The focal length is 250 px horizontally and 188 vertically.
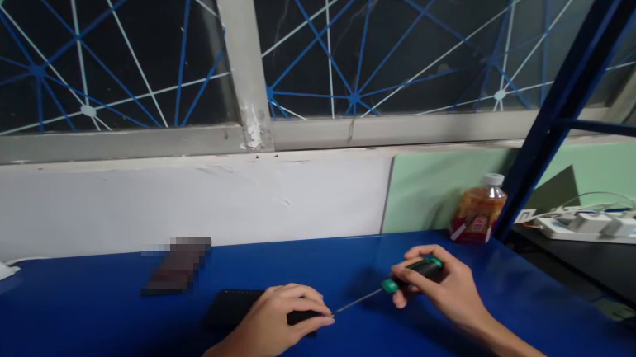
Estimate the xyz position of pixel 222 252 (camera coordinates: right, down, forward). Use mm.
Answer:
(-208, 214, 520)

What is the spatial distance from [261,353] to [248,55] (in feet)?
1.725

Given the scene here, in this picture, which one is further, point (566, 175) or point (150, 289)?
point (566, 175)

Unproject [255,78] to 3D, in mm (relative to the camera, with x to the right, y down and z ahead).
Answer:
(-104, -213, 441)

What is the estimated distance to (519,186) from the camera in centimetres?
50.1

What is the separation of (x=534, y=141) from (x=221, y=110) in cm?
54.4

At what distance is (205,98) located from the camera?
0.465 metres

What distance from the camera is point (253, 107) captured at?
0.463 meters

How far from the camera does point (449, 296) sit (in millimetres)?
257

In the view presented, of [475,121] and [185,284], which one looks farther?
[475,121]

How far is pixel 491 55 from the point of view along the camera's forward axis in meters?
0.529

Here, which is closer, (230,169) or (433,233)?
(230,169)

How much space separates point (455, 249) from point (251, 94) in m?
0.544

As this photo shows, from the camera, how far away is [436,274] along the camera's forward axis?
0.960 feet

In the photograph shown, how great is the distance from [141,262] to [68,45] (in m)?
0.452

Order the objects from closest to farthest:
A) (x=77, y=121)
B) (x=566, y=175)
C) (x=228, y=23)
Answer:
1. (x=228, y=23)
2. (x=77, y=121)
3. (x=566, y=175)

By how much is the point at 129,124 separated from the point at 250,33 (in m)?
0.289

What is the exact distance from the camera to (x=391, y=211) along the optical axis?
53.6cm

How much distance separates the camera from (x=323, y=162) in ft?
1.519

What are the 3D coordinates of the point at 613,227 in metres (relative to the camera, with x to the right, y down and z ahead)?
(0.557, 0.125, 0.498)

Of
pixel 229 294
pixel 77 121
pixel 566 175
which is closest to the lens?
pixel 229 294

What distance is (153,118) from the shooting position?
0.460 meters

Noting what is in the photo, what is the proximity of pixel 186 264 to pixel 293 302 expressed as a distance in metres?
0.242
